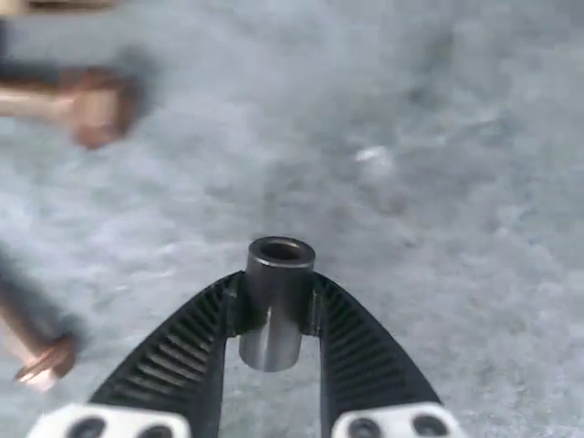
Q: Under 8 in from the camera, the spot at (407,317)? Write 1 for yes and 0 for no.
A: 1
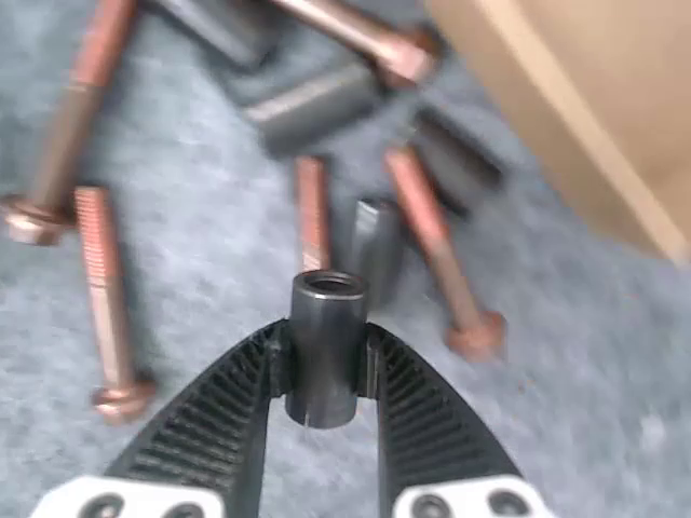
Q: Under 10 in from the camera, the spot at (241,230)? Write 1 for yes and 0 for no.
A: 1
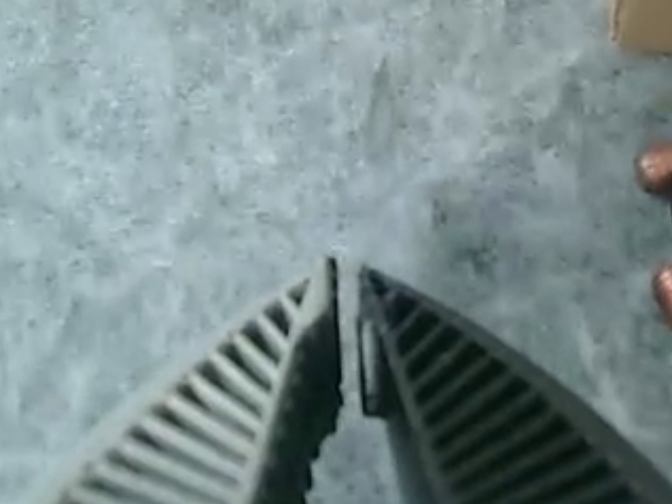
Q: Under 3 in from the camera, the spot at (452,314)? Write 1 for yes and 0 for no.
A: 0
